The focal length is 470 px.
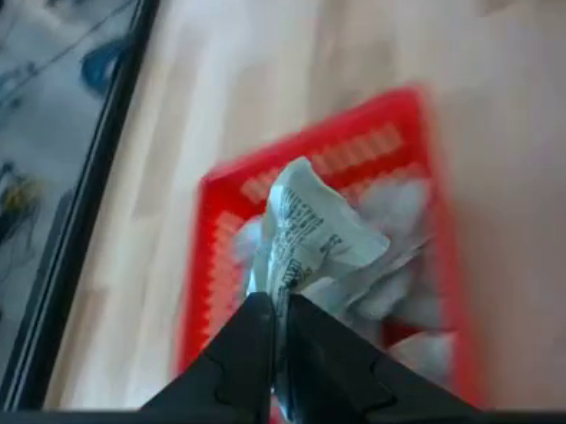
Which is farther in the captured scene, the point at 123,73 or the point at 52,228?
the point at 52,228

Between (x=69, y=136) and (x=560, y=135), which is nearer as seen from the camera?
(x=560, y=135)

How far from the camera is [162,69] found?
442 millimetres

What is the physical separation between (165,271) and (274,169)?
0.432 feet

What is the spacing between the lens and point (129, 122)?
0.435m

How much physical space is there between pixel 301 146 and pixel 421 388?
0.150m

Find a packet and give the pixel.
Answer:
(307, 239)

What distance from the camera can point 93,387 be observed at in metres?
0.297

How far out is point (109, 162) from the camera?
0.417 m

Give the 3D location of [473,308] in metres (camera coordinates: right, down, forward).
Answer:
(0.074, 0.038, 0.187)

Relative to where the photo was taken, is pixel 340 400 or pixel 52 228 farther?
pixel 52 228

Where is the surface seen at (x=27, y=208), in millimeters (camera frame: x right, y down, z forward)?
(-1540, -25, 2658)

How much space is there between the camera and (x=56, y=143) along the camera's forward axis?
9.213ft

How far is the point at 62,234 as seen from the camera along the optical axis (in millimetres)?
380

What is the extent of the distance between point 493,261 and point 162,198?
0.777ft

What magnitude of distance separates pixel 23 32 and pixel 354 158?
4580 mm

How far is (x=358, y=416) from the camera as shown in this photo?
0.058m

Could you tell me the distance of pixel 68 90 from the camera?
308.3cm
